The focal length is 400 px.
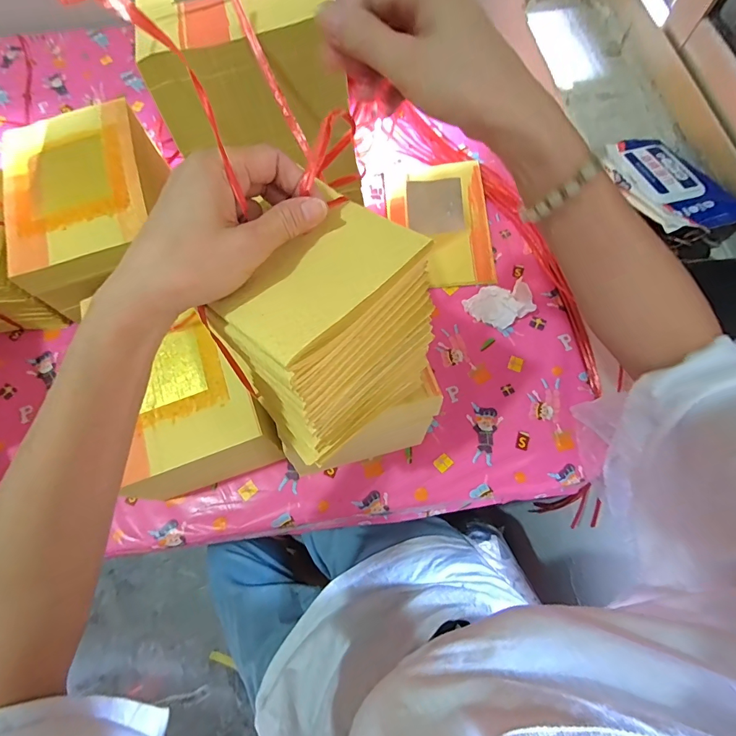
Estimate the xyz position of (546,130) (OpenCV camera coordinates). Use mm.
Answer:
(97, -130, 215)

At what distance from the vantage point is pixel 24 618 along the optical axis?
191 millimetres

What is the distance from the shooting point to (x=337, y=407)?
27.6cm

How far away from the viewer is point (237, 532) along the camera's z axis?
487 millimetres

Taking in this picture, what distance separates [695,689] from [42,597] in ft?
1.041

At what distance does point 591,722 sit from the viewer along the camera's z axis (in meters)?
0.189

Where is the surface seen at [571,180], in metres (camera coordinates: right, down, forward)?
(0.120, -0.111, 0.234)

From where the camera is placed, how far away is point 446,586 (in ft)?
1.715

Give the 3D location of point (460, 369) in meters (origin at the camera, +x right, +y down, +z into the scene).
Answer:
(0.129, 0.001, 0.555)

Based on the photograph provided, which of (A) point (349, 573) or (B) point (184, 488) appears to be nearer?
(B) point (184, 488)

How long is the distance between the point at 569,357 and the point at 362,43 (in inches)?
18.25

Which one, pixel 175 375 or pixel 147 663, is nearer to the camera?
pixel 175 375

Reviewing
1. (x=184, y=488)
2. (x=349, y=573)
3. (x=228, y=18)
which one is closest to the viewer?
(x=228, y=18)

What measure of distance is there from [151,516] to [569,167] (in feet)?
1.807

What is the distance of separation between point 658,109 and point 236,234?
59.8 centimetres

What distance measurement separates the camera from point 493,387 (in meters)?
0.544

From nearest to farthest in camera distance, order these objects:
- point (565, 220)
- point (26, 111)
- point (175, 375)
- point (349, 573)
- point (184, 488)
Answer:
point (565, 220) → point (175, 375) → point (184, 488) → point (349, 573) → point (26, 111)

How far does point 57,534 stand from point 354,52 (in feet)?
0.994

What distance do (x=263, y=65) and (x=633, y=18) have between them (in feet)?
1.849

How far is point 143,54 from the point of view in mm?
300

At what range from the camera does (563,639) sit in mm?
242

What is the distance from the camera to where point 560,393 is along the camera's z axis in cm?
53.5

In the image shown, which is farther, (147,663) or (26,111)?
(147,663)
